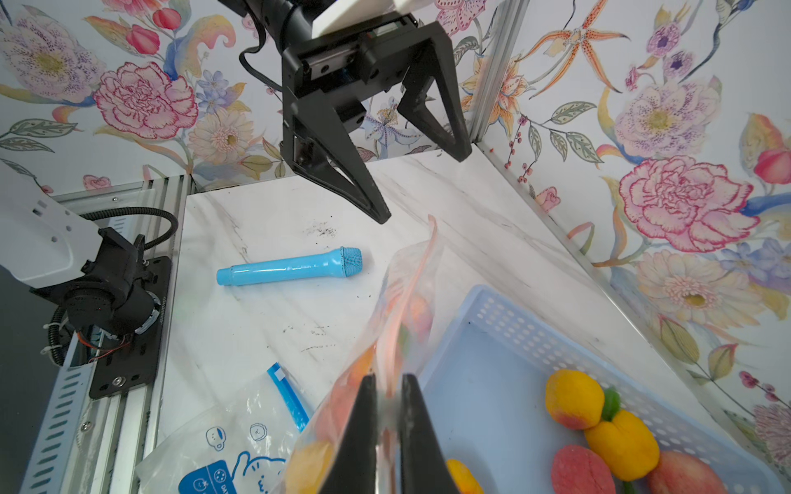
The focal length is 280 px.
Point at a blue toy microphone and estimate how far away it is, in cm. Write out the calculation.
Pixel: (339, 263)
Opposite edges: (217, 272), (361, 260)
Size in the image = sqrt((361 - 217)^2 + (272 - 260)^2) = 144 px
Physical size ≈ 23.4 cm
Distance = focal length * physical size / size in the image = 280 * 23.4 / 144 = 45.5 cm
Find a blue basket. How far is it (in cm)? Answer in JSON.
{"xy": [495, 359], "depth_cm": 40.9}
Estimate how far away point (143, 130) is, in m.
0.535
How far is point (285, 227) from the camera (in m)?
0.546
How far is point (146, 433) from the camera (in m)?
0.341
